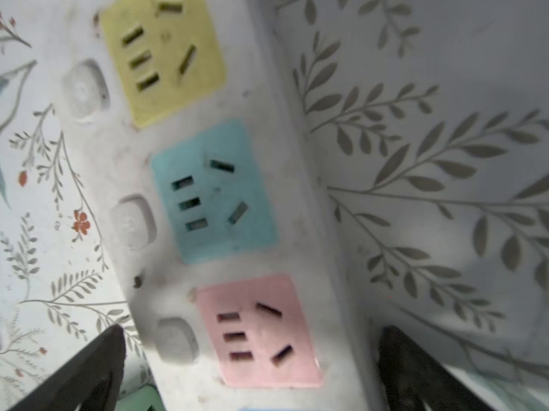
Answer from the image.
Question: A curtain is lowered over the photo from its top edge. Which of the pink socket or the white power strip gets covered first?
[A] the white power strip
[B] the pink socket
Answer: A

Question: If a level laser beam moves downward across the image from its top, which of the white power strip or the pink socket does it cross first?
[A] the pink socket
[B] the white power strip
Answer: B

